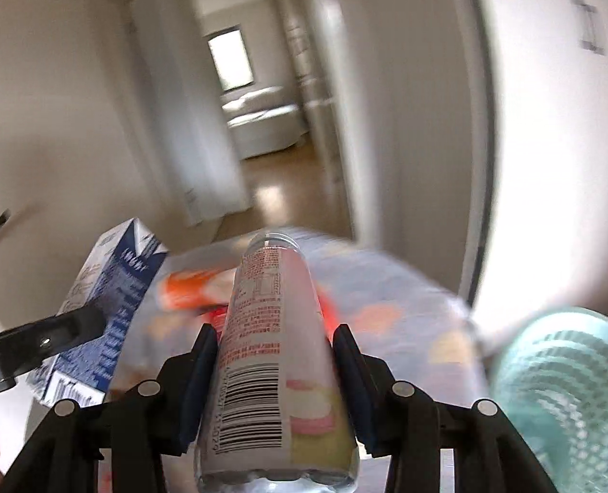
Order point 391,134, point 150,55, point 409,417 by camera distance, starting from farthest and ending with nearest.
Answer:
point 150,55, point 391,134, point 409,417

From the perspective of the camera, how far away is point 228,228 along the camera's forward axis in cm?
227.6

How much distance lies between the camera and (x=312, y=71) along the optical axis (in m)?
2.158

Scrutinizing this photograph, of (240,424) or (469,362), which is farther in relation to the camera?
(469,362)

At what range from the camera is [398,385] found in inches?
3.02

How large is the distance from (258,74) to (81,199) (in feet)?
15.227

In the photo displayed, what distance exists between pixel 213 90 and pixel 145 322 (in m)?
2.110

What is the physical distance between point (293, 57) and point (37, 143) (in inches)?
185.69

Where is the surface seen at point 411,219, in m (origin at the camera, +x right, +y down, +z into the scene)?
(0.393, -0.100, 1.029)

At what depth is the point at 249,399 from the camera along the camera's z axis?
0.072 m

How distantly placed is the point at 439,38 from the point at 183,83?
1.985 metres

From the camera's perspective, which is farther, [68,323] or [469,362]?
[469,362]

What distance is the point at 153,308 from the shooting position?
1.232 feet

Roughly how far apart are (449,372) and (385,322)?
8.8 centimetres

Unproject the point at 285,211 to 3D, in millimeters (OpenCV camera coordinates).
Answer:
(-146, -282, 2335)

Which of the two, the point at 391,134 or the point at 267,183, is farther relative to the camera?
the point at 267,183

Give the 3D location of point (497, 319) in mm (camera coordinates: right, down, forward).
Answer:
(527, 187, 654)

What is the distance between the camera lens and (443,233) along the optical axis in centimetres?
73.3

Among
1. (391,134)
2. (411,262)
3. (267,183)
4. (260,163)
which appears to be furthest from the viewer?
(260,163)

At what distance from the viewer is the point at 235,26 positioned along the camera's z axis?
3.863 m

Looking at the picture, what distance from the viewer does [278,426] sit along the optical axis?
6.4 cm

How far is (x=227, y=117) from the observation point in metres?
2.162

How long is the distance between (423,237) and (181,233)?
3.557 ft
